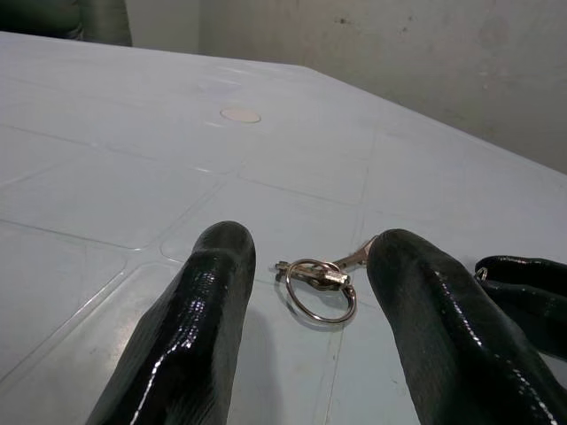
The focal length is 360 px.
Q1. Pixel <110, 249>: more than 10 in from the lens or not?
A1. no

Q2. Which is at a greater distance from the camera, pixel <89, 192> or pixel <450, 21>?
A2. pixel <450, 21>

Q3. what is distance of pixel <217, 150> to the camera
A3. 12.8 in

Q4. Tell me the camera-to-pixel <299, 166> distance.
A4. 12.9 in

